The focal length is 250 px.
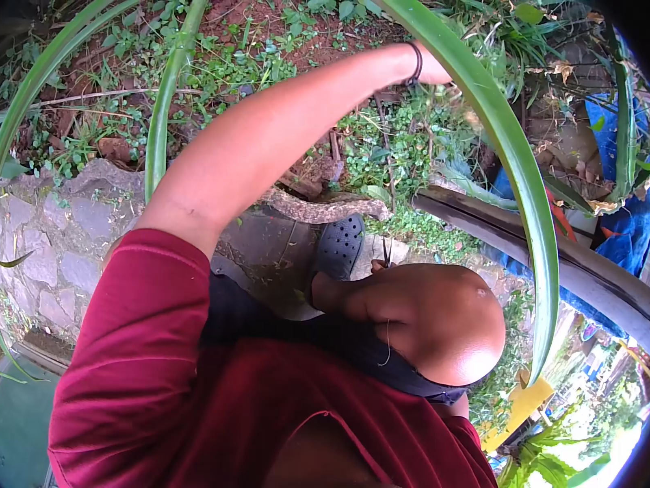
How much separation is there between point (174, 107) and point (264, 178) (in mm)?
259

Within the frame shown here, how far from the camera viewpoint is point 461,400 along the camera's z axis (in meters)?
0.344

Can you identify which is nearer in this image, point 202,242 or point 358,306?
point 202,242

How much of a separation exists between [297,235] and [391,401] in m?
0.451

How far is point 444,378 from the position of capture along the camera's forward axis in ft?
0.621

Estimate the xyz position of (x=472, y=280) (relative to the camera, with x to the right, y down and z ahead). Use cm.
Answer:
(15.2, 3.6, 22.2)

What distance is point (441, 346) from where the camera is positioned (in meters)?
0.194

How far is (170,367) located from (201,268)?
0.243 ft

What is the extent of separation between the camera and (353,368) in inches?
11.50

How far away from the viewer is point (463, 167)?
49.2cm

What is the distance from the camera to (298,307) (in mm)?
690

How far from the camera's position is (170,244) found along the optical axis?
145 millimetres

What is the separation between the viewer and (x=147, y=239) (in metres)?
0.138

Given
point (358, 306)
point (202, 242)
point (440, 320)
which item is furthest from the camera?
point (358, 306)

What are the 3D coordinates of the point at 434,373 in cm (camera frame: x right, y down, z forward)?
(10.6, 12.0, 19.6)

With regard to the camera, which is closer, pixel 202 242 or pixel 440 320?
pixel 202 242

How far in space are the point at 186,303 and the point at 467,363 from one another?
231 millimetres

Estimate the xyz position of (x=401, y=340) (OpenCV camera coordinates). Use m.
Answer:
(0.083, 0.101, 0.242)

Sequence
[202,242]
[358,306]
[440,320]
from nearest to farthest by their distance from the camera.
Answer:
[202,242] < [440,320] < [358,306]

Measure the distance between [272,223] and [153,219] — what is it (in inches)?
17.69

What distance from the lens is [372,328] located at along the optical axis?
0.286 m

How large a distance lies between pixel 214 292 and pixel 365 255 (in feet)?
1.387

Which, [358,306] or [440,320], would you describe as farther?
[358,306]
